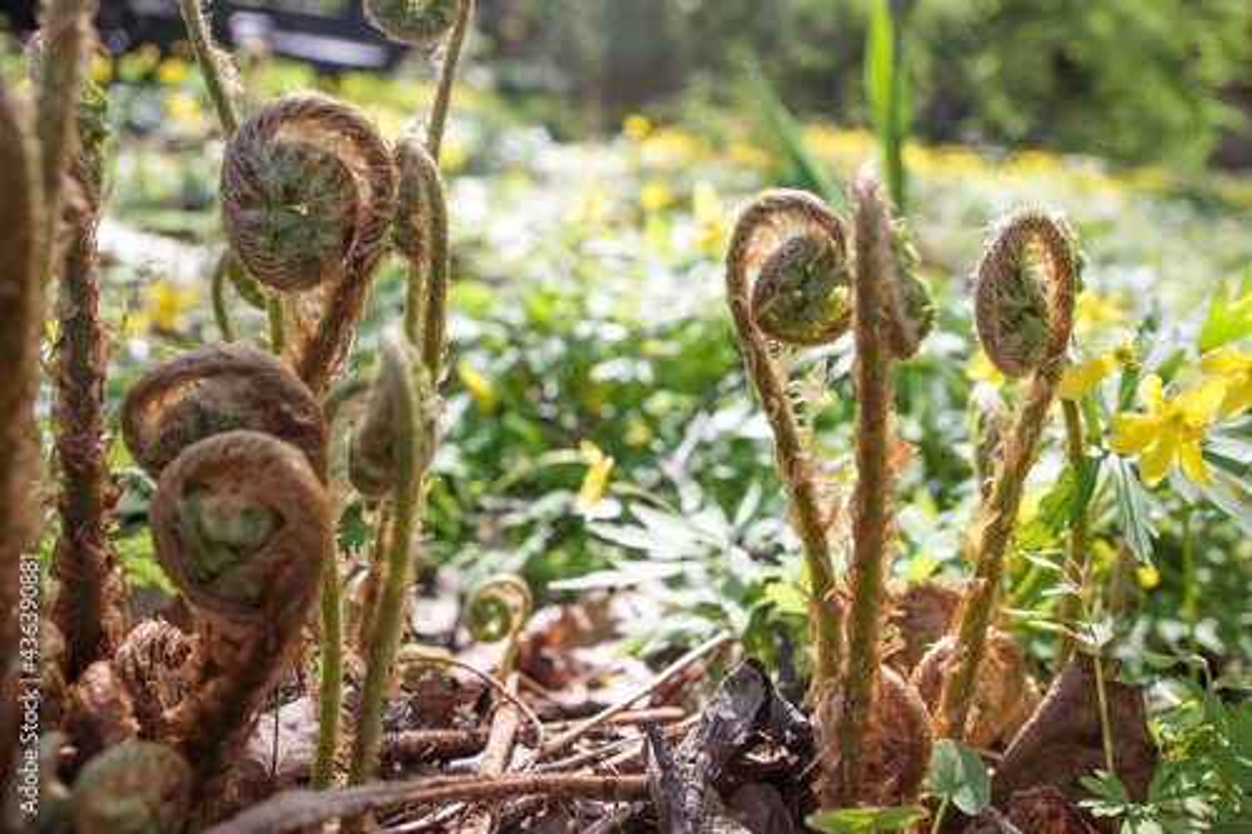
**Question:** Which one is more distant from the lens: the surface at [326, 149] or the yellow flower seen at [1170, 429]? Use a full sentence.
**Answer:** Seen from the camera, of the surface at [326, 149] and the yellow flower seen at [1170, 429] the further one is the yellow flower seen at [1170, 429].

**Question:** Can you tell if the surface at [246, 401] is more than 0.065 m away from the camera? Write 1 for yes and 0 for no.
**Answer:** 1

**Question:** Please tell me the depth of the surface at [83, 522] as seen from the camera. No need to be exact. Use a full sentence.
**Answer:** Measured from the camera, the surface at [83, 522] is 0.14 m away.

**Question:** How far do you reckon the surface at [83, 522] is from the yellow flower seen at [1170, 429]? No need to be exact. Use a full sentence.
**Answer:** The direct distance between the surface at [83, 522] and the yellow flower seen at [1170, 429] works out to 0.14 m.

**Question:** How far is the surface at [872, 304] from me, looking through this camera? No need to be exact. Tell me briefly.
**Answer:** The depth of the surface at [872, 304] is 0.13 m.

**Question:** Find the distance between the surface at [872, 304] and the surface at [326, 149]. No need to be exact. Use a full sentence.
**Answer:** The distance separating the surface at [872, 304] and the surface at [326, 149] is roughly 0.06 m.

